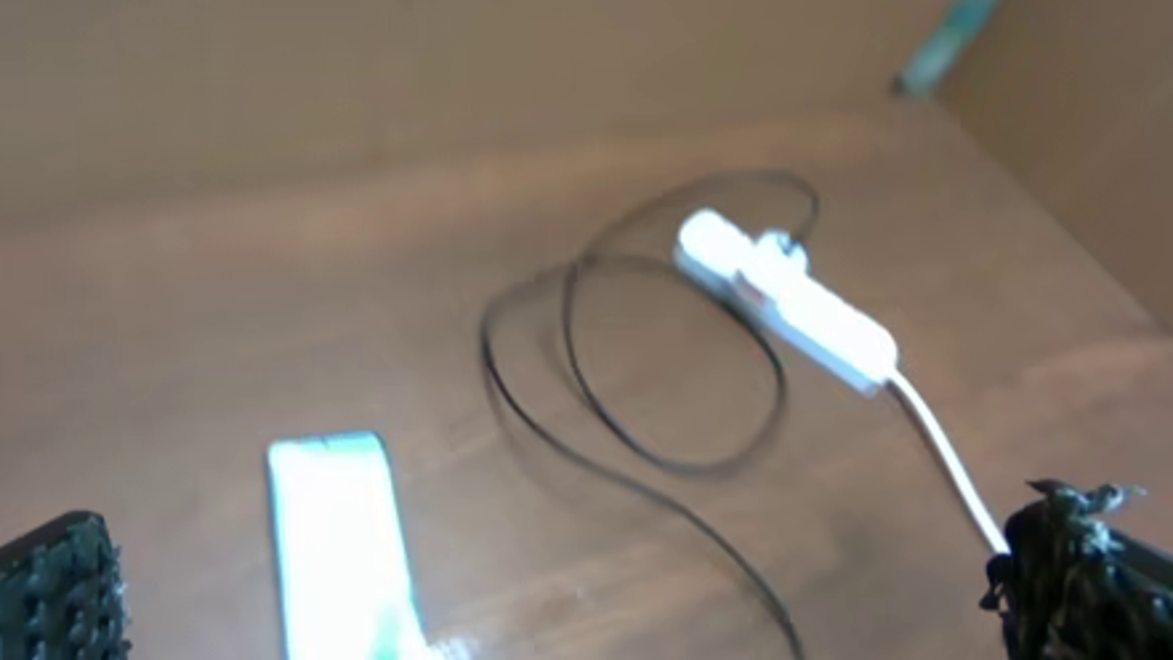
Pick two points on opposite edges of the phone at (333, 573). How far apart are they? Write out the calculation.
Actual size ≈ 7.5 cm
Edge pixels: (279, 579), (406, 567)
Size in the image = √((406 − 279)² + (579 − 567)²) = 128 px
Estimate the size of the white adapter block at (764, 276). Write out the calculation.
Actual size ≈ 21.2 cm
Edge pixels: (684, 223), (895, 363)
Size in the image = √((895 − 684)² + (363 − 223)²) = 253 px
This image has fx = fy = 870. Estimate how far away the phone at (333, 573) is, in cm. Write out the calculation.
Distance from the camera = focal length × actual size / size in the image = 870 × 7.5 / 128 = 51.0 cm
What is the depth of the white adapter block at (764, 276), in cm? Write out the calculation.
Distance from the camera = focal length × actual size / size in the image = 870 × 21.2 / 253 = 72.9 cm
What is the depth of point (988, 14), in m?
1.010
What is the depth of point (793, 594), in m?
0.595
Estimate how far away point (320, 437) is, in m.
0.574
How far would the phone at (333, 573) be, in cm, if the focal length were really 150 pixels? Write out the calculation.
Distance from the camera = focal length × actual size / size in the image = 150 × 7.5 / 128 = 8.8 cm
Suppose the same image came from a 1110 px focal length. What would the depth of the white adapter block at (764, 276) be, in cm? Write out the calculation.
Distance from the camera = focal length × actual size / size in the image = 1110 × 21.2 / 253 = 93.0 cm
